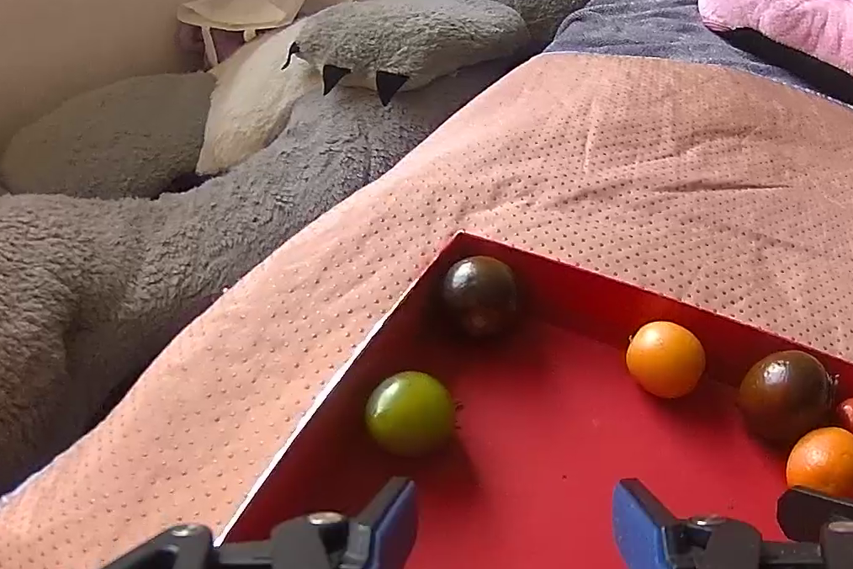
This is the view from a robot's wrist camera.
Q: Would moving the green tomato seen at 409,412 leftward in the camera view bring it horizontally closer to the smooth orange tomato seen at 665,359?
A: no
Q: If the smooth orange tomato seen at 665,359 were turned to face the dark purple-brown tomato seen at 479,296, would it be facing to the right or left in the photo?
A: left
